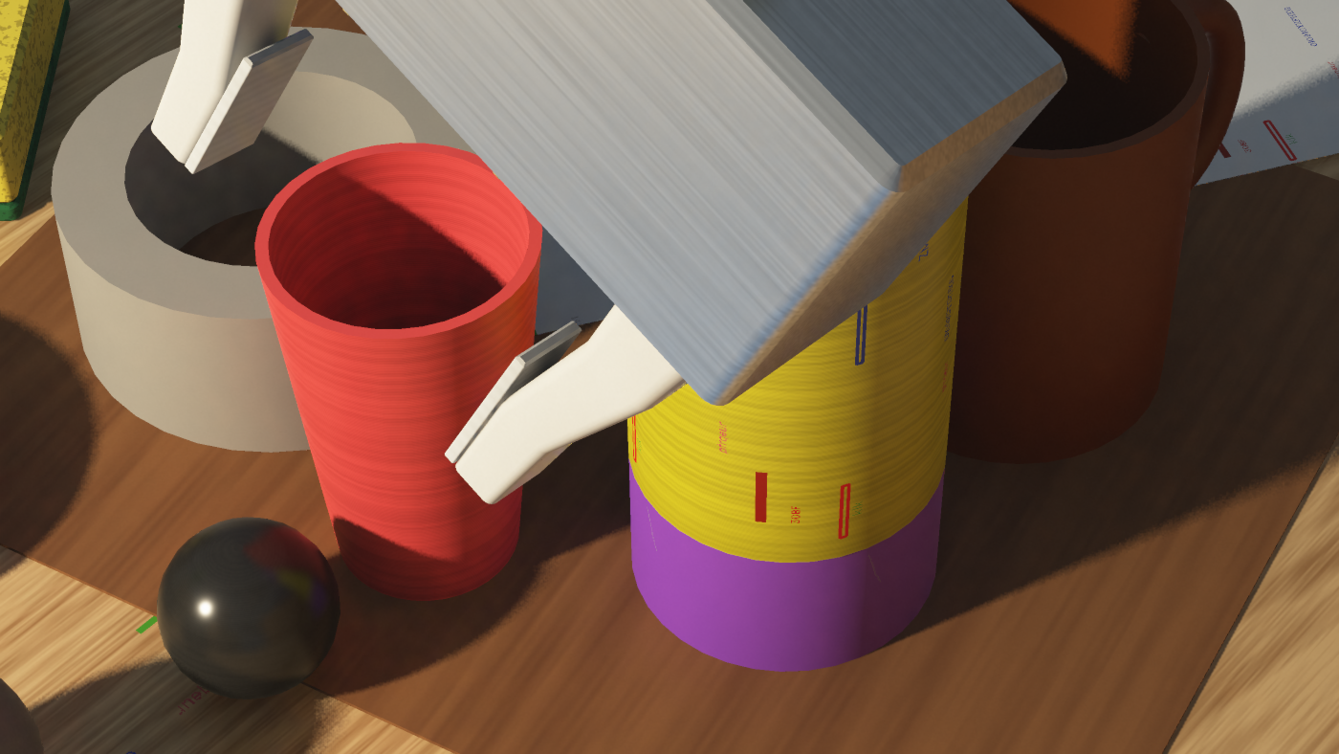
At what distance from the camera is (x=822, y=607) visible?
0.69 metres

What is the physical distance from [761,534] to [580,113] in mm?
270

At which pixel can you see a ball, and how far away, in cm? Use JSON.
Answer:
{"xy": [248, 608], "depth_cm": 67.6}

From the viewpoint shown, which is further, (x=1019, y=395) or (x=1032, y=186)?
(x=1019, y=395)

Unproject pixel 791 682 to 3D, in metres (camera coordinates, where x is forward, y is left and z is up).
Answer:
(0.707, -0.029, -0.073)

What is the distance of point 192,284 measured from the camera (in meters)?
0.73

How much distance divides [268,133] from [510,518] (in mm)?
150

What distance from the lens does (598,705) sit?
70.3cm

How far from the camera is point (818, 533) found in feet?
2.21

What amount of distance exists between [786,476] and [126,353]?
191 millimetres

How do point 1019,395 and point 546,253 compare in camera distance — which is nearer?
point 1019,395

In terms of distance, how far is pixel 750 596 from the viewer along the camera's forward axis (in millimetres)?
691

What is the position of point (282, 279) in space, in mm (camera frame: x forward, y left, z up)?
(681, 89, 22)

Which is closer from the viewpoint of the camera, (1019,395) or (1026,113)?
(1026,113)

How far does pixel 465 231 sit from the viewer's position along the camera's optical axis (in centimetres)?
70.2

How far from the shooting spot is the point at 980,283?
28.10 inches

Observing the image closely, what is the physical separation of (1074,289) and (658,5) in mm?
330

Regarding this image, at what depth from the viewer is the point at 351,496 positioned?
2.295 feet
